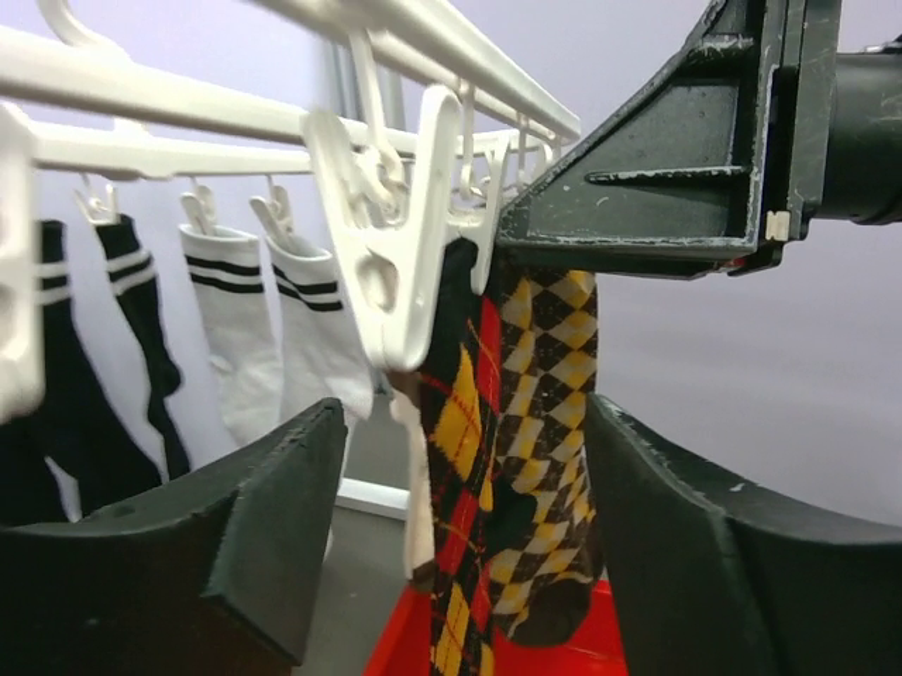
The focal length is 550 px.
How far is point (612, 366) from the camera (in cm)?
69.4
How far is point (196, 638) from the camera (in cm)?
7.1
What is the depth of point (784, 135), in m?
0.168
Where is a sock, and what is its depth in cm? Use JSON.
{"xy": [223, 261], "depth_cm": 41.1}
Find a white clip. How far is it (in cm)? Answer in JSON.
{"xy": [389, 266], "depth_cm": 11.4}
